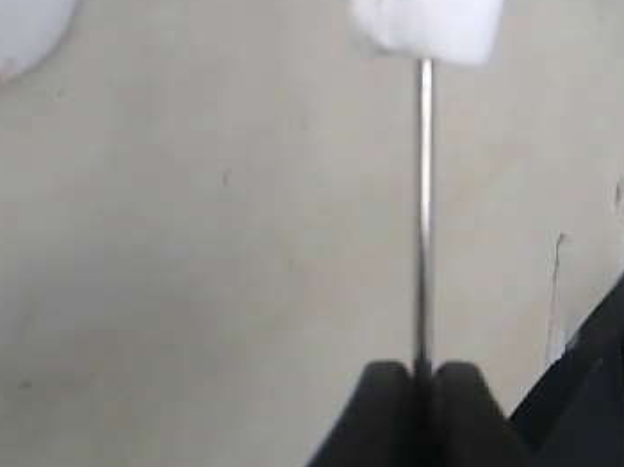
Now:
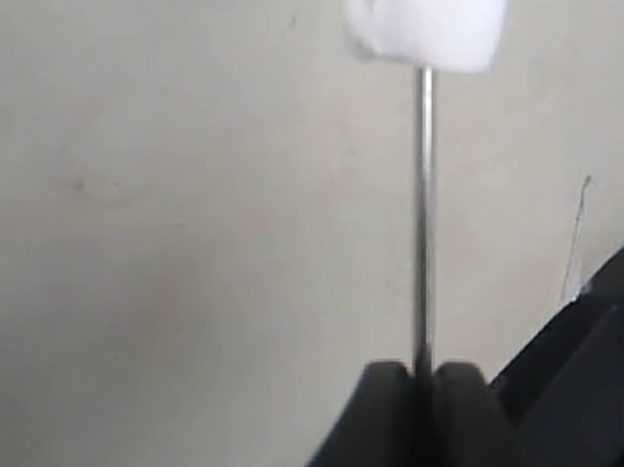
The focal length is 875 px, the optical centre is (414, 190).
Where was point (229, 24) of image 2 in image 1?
[158, 201]
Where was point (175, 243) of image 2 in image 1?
[126, 412]
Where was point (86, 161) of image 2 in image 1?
[29, 362]
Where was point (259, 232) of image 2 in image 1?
[211, 380]
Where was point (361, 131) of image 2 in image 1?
[306, 259]
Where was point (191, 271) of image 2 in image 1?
[145, 433]
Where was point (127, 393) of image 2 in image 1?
out of view
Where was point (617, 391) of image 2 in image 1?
[615, 438]
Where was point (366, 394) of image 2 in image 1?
on the gripper
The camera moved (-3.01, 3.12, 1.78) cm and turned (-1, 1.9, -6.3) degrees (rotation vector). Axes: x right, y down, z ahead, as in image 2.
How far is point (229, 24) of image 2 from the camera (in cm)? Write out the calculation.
In image 1: (158, 201)
Lens distortion: small
Without the rotation = (158, 201) rotated by (1, -1.9, 6.3) degrees = (127, 156)
Parallax in y = 156 - 24 = 132 px
Pixels from centre = 156 - 190 = -34 px
Depth = (focal length × move down - pixels from centre × move ahead) / parallax = (875 × 3.12 - (-34) × 1.78) / 132 = (2730 - (-60.52)) / 132 = 2790.52 / 132 = 21.1 cm
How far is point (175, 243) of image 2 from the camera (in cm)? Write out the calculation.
In image 1: (126, 412)
Lens distortion: small
Without the rotation = (126, 412) rotated by (1, -1.9, 6.3) degrees = (73, 364)
Parallax in y = 364 - 243 = 121 px
Pixels from centre = 364 - 190 = 174 px
Depth = (focal length × move down - pixels from centre × move ahead) / parallax = (875 × 3.12 - 174 × 1.78) / 121 = (2730 - 309.72) / 121 = 2420.28 / 121 = 20.0 cm
